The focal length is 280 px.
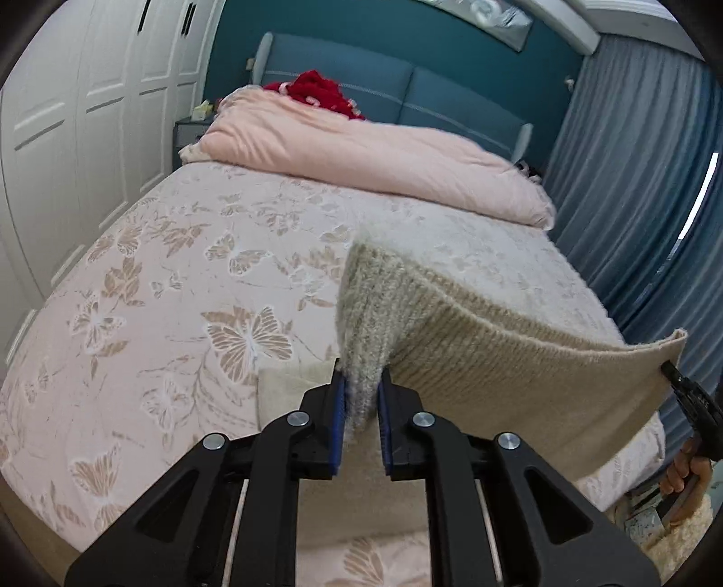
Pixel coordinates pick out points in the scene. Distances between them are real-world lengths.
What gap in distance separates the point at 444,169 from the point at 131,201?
1555mm

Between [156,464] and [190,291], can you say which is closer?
[156,464]

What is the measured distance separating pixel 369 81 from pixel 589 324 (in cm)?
170.3

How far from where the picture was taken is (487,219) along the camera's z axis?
115.7 centimetres

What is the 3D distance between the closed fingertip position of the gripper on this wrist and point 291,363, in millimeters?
264

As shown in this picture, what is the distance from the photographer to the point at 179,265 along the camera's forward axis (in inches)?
16.54

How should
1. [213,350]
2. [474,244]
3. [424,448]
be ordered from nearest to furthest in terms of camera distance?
[424,448]
[213,350]
[474,244]

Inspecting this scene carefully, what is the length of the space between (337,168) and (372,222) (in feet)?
0.845

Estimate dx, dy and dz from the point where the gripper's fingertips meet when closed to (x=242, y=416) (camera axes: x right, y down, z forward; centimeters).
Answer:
(-14.1, 11.1, 15.8)

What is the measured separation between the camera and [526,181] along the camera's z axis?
53.29 inches

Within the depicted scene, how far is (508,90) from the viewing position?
1.420 m

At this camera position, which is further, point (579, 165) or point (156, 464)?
point (579, 165)

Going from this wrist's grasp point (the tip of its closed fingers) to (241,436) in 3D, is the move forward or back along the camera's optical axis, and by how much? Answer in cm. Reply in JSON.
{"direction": "forward", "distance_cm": 13.9}

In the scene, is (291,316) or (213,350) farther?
(291,316)

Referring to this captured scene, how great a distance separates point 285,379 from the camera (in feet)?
1.083

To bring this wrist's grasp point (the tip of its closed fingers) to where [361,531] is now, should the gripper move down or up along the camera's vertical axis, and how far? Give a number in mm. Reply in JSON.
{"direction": "down", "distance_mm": 122}

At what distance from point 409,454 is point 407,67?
1.952 meters

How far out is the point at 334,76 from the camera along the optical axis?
1.287 meters

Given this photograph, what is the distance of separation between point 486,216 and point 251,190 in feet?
3.359

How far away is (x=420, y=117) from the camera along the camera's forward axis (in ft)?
4.879

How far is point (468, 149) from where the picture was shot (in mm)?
1252

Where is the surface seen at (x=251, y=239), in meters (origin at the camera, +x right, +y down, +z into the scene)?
(-0.227, -0.113, 0.540)

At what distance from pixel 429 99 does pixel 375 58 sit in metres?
0.444

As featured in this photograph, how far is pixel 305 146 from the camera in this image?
2.622 ft

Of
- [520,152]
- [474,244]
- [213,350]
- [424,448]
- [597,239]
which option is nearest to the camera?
[424,448]

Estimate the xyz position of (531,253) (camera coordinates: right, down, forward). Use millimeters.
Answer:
(736, -176, 1036)

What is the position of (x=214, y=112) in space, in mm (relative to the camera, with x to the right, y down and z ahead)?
(-949, -1176, 1341)
